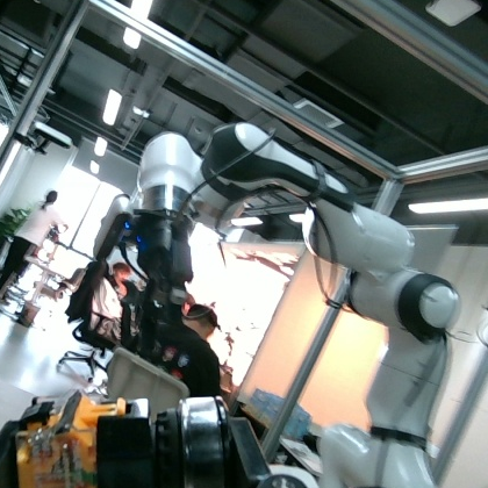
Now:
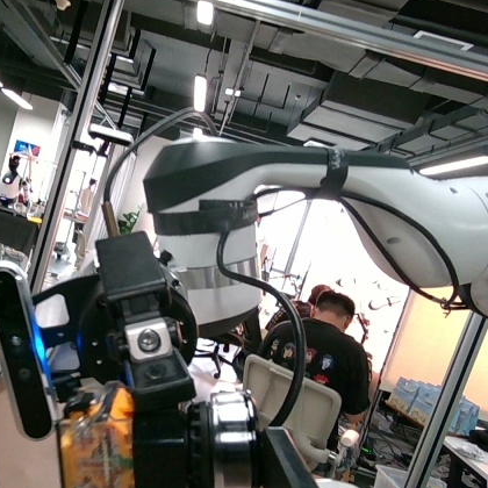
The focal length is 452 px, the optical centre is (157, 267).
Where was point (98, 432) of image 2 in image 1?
moved
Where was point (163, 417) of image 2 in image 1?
moved
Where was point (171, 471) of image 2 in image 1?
moved
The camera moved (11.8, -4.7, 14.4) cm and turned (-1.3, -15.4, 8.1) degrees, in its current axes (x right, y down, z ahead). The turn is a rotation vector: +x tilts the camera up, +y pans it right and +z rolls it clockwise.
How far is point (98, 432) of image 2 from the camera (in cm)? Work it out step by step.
Same point in image 1: it moved, so can't triangulate
Depth ≈ 16.5 cm
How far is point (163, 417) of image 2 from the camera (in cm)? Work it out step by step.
Same point in image 1: it moved, so can't triangulate
Depth ≈ 16.6 cm
